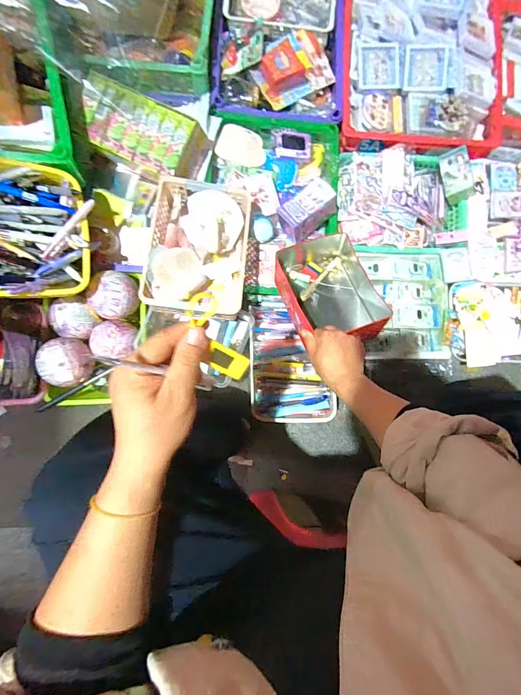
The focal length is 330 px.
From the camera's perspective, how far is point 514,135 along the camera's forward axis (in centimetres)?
74.8

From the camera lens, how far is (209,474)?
1.431 feet

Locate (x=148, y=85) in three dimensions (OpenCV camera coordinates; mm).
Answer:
(-227, -546, 752)

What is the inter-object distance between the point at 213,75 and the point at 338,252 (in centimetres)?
48.6

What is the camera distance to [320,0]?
825mm

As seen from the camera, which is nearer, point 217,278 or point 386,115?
point 217,278

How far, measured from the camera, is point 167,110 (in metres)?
0.667

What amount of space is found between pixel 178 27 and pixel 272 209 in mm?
431

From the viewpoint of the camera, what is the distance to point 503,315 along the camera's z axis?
681mm

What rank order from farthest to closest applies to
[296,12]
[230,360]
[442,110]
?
[296,12], [442,110], [230,360]

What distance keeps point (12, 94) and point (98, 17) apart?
0.670 feet

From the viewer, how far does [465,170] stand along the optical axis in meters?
0.695

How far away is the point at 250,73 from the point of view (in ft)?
2.503

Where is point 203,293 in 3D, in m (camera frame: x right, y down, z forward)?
(-0.102, -0.099, 0.650)

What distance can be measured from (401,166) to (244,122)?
0.363 metres

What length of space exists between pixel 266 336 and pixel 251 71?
582 millimetres

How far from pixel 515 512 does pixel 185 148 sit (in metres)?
0.741

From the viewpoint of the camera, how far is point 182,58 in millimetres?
722

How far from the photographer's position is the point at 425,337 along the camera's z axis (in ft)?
2.350

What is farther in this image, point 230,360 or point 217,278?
point 217,278

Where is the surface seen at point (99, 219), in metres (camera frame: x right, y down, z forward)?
(-0.322, -0.258, 0.731)

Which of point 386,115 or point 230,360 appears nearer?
point 230,360

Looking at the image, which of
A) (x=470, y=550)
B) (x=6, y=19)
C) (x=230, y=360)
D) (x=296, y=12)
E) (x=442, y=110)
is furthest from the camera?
(x=296, y=12)
